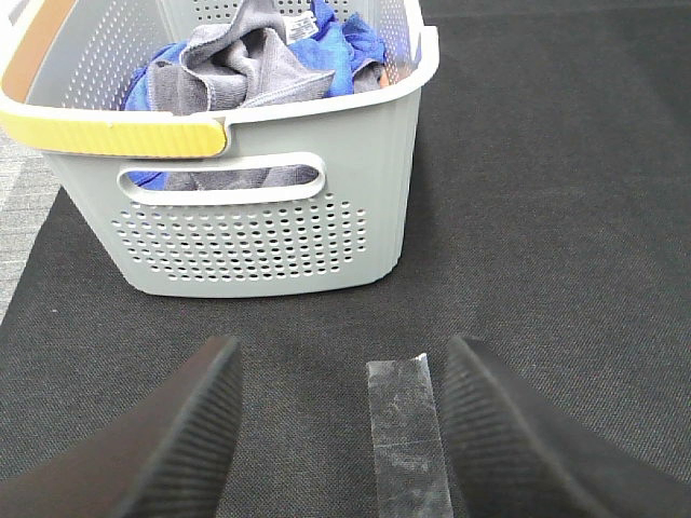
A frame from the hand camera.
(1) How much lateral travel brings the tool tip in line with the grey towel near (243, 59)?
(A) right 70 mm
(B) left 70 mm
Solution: B
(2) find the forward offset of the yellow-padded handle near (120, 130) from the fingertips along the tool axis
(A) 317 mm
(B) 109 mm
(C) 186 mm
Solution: C
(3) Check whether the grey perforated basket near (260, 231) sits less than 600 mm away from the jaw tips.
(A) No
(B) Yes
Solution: B
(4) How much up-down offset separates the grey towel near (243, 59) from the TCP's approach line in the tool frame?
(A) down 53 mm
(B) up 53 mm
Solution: B
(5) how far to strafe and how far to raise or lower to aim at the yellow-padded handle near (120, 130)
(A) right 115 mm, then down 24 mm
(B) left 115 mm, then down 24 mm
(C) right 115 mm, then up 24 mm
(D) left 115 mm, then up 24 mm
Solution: D
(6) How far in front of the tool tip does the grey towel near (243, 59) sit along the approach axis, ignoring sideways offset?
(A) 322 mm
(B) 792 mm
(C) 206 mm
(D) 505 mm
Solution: A
